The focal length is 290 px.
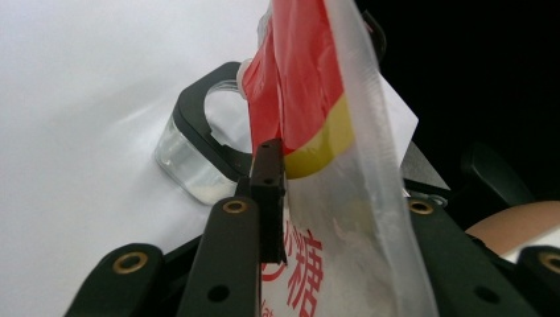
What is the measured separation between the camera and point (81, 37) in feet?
0.780

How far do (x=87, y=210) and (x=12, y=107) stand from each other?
87mm

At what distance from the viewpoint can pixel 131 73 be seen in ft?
0.820

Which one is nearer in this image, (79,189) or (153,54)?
(79,189)

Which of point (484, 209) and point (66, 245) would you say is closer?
point (66, 245)

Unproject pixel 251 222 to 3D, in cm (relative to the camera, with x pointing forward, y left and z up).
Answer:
(7.1, 0.7, -1.6)

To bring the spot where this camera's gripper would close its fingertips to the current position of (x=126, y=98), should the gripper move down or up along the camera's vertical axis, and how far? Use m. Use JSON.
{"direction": "up", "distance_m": 0.053}

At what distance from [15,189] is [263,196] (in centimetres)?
18.9

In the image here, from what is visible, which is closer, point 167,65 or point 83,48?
point 83,48

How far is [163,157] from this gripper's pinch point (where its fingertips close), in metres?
0.153

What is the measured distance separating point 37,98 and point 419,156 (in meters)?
1.583

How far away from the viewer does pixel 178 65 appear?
0.279m

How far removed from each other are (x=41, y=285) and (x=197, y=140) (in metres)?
0.127

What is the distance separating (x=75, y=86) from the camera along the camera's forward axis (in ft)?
0.728

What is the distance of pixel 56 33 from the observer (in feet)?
0.749

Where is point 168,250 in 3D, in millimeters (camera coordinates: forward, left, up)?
(215, 84, -69)

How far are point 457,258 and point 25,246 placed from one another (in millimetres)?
226

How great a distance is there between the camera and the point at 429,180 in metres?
1.523

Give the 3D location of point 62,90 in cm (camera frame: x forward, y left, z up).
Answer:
(21.6, 16.5, 5.2)

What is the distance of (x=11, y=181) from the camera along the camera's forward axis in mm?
181

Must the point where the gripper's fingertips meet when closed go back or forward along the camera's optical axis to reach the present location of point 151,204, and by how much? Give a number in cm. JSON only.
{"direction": "forward", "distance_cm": 10.8}

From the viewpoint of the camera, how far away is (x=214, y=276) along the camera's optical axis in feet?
0.180

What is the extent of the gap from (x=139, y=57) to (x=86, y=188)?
12.8cm

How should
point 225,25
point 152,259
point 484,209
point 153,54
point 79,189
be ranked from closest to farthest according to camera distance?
point 152,259 < point 79,189 < point 153,54 < point 225,25 < point 484,209

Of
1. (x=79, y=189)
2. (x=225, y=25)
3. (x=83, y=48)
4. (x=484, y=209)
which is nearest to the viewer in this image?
(x=79, y=189)

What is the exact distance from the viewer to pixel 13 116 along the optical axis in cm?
19.4

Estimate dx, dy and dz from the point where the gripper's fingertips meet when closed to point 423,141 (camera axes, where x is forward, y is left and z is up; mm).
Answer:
(1093, -594, 73)
